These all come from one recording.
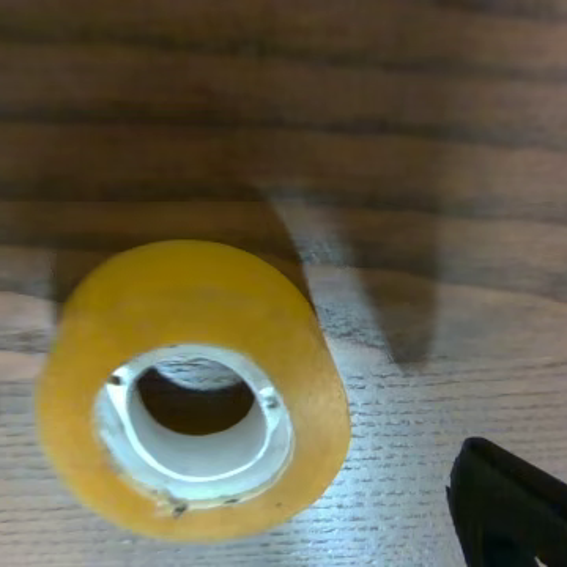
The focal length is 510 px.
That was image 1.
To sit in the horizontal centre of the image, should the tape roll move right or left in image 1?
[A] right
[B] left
A
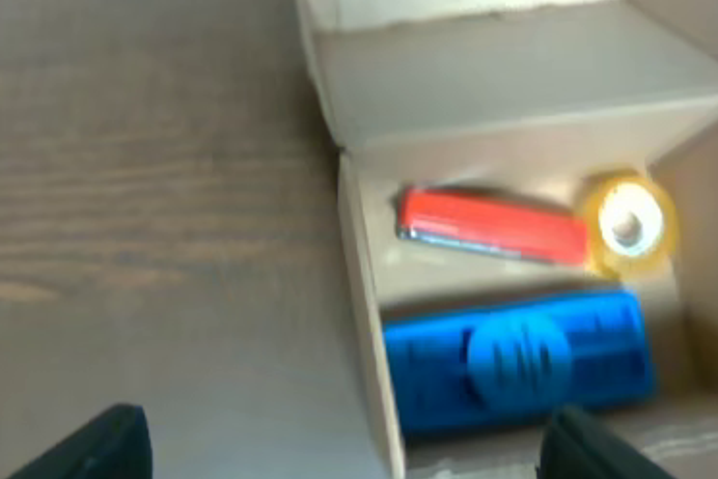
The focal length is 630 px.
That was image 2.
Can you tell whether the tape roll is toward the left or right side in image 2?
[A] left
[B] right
B
